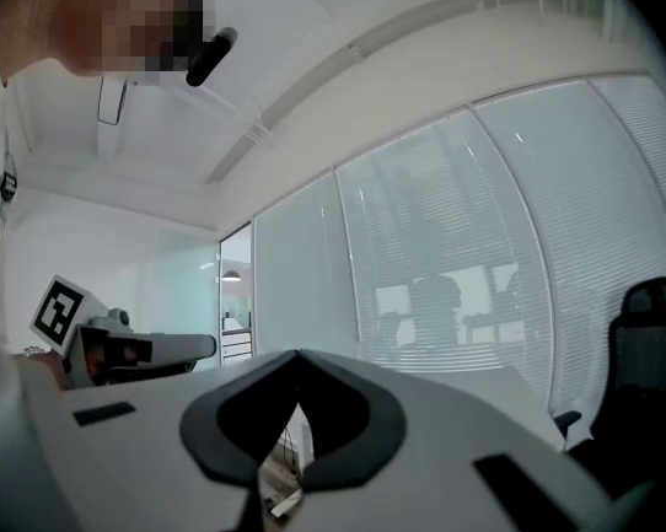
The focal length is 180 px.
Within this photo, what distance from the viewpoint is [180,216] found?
6.840 feet

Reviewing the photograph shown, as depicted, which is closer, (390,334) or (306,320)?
(390,334)

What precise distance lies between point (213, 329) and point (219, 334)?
115 millimetres

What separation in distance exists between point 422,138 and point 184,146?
283.7 centimetres

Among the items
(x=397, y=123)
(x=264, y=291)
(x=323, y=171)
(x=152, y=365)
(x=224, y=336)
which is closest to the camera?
(x=152, y=365)

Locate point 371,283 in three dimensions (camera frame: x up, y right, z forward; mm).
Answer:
(-112, 254, 1206)

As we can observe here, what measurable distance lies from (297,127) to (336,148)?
29.65 inches

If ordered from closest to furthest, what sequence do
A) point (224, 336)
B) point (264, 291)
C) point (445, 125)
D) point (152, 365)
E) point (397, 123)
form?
point (152, 365), point (445, 125), point (397, 123), point (264, 291), point (224, 336)

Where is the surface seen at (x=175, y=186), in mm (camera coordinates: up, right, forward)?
(1201, -2323, 2048)

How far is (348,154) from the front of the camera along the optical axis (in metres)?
1.390

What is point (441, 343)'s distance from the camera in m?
0.938

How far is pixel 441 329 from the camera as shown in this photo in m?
0.948

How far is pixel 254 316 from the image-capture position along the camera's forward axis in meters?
1.786

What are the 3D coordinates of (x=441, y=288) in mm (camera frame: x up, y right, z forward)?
(-124, 611, 977)

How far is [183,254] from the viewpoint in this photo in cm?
198.4

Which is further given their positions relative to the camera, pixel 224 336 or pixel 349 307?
pixel 224 336

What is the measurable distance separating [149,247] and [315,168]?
216.4 cm

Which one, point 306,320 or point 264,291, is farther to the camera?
point 264,291

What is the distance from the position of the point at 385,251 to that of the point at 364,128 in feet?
3.462

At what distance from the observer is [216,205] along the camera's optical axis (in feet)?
8.559

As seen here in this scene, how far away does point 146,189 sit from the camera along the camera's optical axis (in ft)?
5.551

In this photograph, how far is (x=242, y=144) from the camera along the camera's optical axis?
7.106 ft

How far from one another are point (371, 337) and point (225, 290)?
219.8 centimetres
